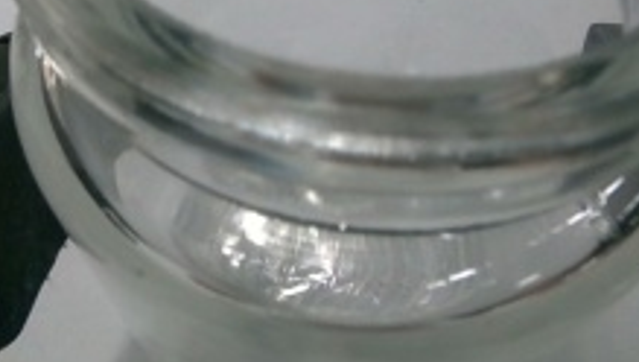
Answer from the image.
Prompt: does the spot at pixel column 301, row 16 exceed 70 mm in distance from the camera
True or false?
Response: true

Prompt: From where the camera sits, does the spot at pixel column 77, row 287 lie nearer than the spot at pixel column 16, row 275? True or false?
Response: false

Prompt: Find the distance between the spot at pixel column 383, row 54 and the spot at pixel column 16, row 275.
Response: Just about 117 mm.

